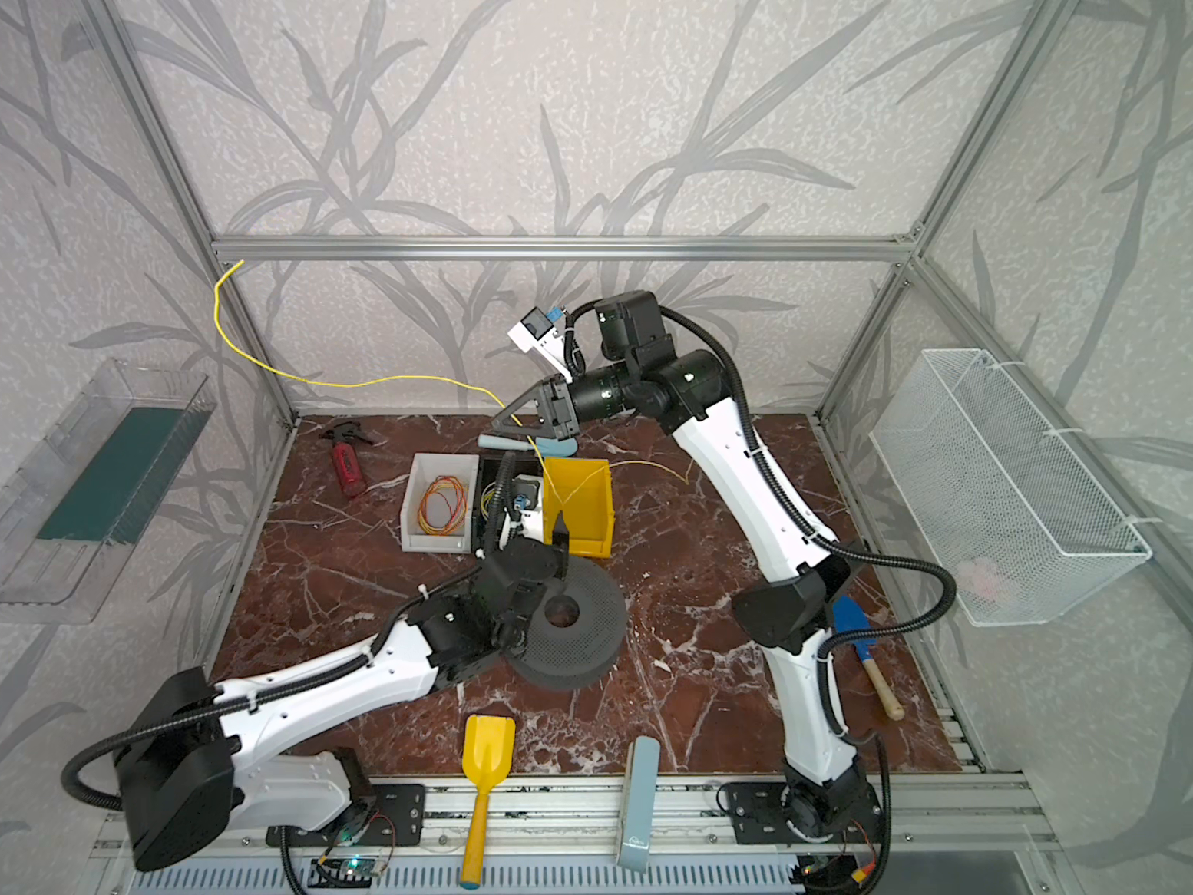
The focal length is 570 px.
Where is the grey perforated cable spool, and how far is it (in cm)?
(596, 638), 84.7 cm
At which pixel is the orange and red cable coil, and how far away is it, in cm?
(441, 510), 101.3 cm
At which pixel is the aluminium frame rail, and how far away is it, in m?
(887, 251), 0.969 m
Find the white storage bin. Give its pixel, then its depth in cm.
(440, 503), 101.5 cm
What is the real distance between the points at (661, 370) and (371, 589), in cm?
65.2
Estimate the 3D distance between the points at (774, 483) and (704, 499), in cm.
56.6
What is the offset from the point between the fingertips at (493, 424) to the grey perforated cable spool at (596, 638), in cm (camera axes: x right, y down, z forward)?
14.3, 30.9, 16.6
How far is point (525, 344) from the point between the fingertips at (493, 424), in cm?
10.5
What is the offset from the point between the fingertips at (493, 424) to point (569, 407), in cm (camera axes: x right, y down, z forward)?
8.8, -1.4, -6.1
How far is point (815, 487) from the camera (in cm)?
112.6
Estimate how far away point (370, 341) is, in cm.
114.0
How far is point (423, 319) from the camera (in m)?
1.104
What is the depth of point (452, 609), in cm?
59.5
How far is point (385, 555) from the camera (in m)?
1.011
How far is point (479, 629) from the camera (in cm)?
58.7
